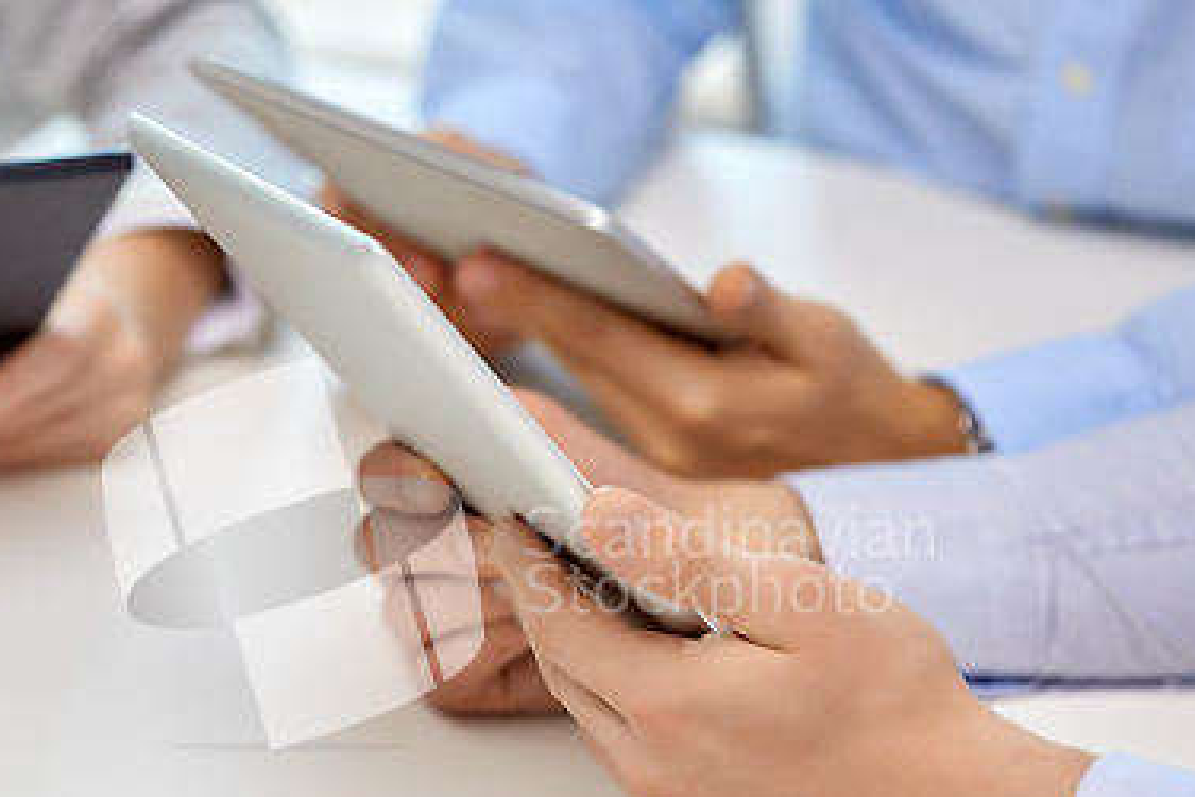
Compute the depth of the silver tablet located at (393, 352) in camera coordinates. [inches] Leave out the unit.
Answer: 20.6
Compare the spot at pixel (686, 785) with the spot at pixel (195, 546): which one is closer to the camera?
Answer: spot at pixel (686, 785)
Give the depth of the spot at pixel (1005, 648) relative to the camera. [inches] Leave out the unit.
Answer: 27.5
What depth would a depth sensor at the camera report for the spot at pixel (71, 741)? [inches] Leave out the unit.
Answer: 25.9
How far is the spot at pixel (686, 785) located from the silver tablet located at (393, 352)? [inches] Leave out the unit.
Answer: 6.5
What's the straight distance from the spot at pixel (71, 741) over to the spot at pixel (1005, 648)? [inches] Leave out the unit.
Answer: 13.7
